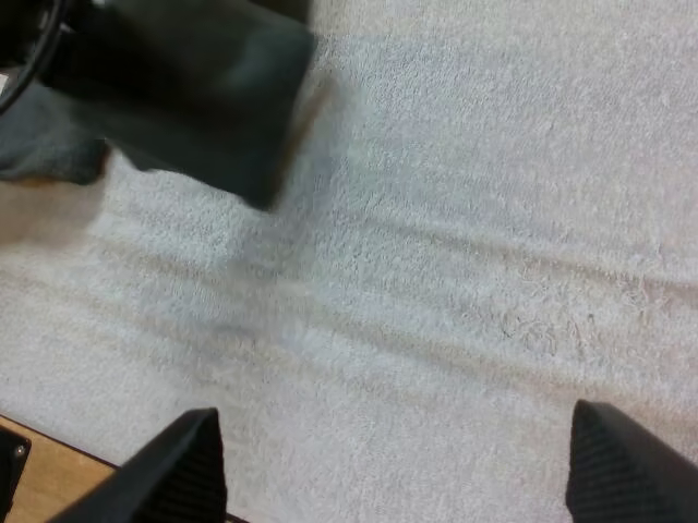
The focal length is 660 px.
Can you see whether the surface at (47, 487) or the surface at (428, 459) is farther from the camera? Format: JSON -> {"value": "surface at (47, 487)"}
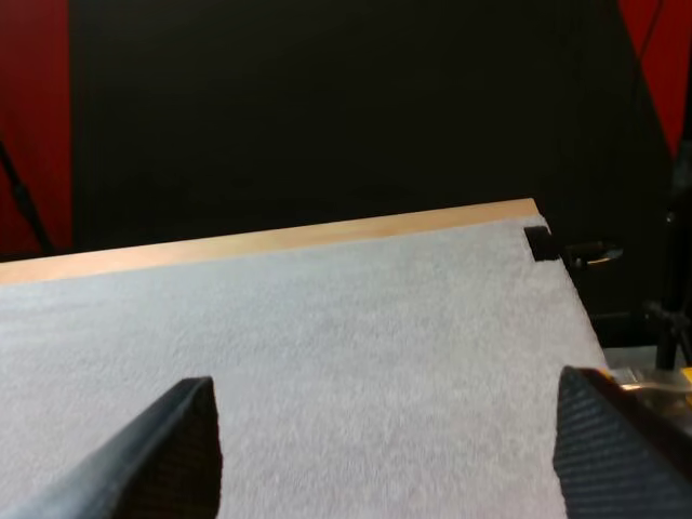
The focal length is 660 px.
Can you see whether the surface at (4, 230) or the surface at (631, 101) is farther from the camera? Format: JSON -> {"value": "surface at (4, 230)"}
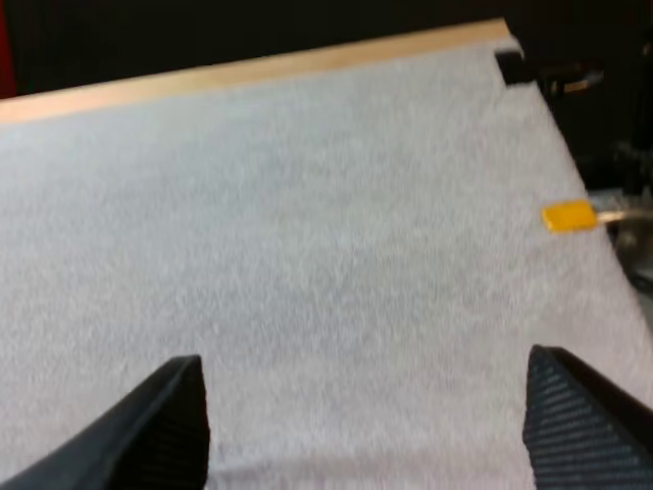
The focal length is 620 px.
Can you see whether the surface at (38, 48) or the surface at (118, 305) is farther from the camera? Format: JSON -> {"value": "surface at (38, 48)"}
